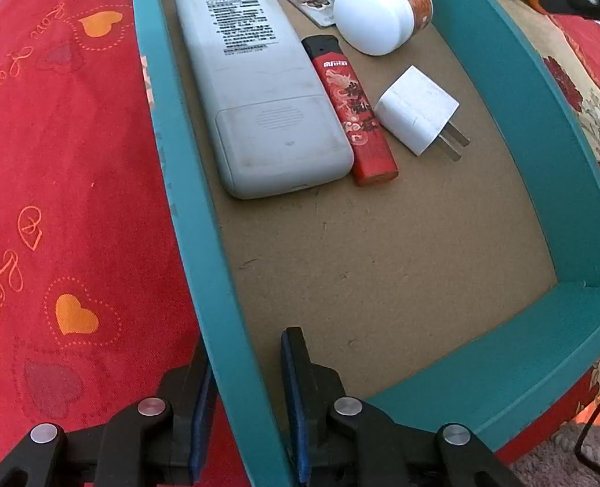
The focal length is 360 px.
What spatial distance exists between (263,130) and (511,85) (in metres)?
0.15

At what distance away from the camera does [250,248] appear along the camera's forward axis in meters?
0.13

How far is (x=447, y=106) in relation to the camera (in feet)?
0.47

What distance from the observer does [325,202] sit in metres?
0.14

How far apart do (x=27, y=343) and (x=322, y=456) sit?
0.463 feet

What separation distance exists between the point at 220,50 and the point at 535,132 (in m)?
0.17

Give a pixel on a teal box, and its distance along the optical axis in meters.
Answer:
(173, 182), 0.089 meters

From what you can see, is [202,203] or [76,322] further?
[76,322]

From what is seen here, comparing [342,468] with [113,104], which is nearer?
[342,468]

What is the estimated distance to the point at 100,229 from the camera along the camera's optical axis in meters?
0.15

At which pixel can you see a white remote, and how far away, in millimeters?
(260, 90), 129 millimeters

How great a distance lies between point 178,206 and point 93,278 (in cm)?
8.5

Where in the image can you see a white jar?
(380, 10)

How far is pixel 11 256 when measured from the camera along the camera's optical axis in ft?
0.44

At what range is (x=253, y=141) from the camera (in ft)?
0.40

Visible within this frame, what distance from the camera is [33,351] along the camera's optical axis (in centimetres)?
12.4

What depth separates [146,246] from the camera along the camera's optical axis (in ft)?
0.49

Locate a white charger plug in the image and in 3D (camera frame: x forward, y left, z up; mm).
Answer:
(419, 108), at (142, -53, 58)

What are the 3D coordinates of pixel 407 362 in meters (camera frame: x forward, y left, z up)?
(0.136, -0.045, -0.048)

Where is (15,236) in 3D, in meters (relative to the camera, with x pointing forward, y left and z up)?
(0.136, 0.141, 0.004)

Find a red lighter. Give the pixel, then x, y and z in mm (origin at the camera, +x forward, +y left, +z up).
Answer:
(353, 107), at (141, -23, 57)
